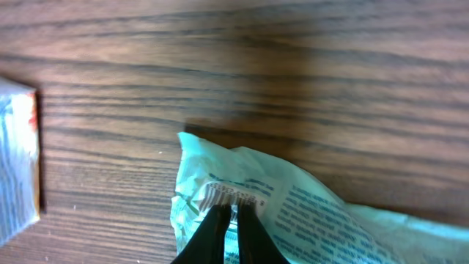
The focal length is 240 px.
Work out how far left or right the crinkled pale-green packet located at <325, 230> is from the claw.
Right by 1.5 inches.
